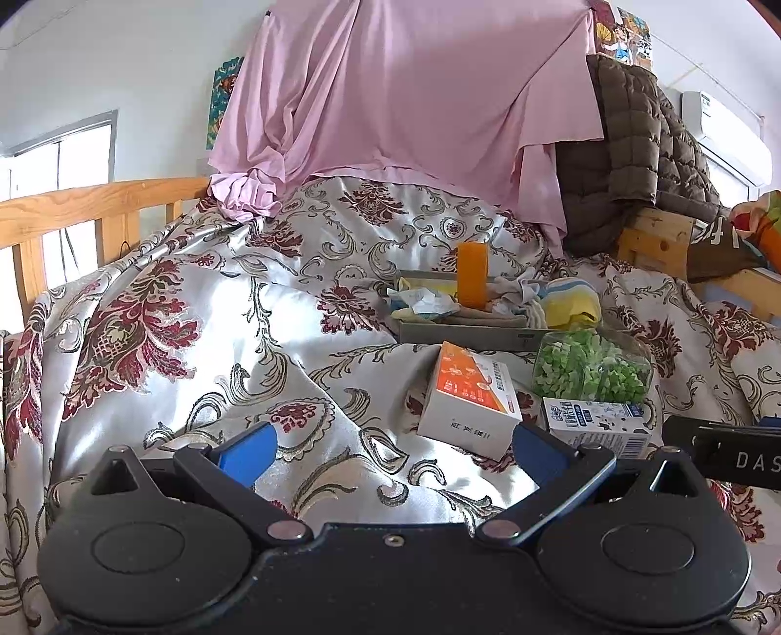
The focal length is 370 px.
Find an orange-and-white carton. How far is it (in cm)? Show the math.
Position in the image: (470, 411)
Edge pixels: (429, 386), (522, 418)
Span in the image = sqrt((522 - 429)**2 + (418 - 386)**2) = 98 px
True span ~ 8.1 cm
Depth = focal length * true span / span in the image = 370 * 8.1 / 98 = 30.6 cm
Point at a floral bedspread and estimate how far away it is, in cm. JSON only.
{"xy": [220, 325], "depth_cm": 31.5}
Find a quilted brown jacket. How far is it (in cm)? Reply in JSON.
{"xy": [649, 161], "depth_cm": 66.6}
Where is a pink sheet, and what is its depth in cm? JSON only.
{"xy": [454, 95], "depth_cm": 103.9}
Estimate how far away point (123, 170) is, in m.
1.075
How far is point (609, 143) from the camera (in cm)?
76.5
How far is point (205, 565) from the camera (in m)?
0.046
